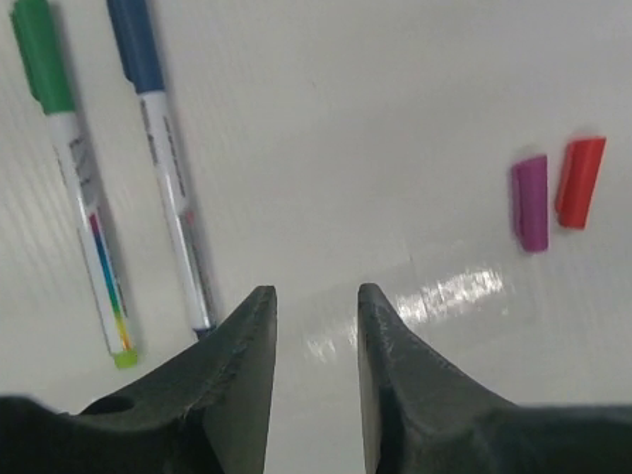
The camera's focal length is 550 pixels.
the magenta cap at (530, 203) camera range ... 23 cm.
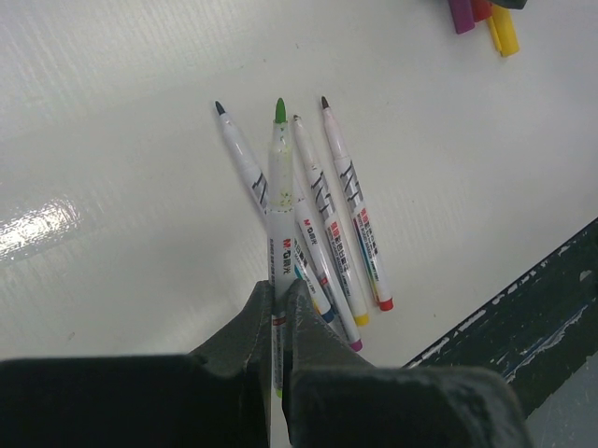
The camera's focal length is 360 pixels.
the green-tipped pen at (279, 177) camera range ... 12 cm.
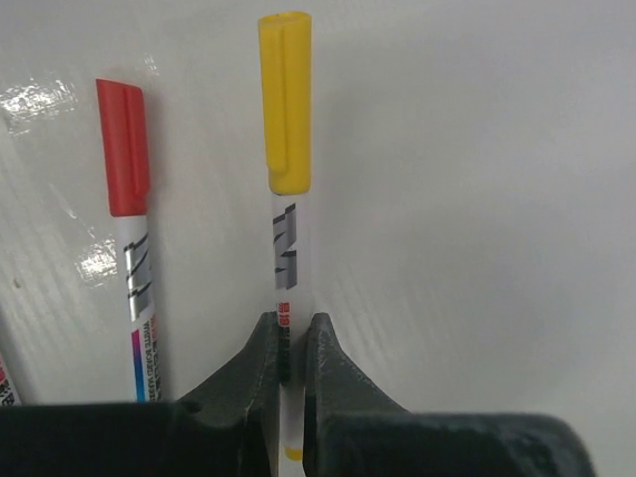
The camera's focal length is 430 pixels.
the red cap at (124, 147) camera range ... 13 cm.
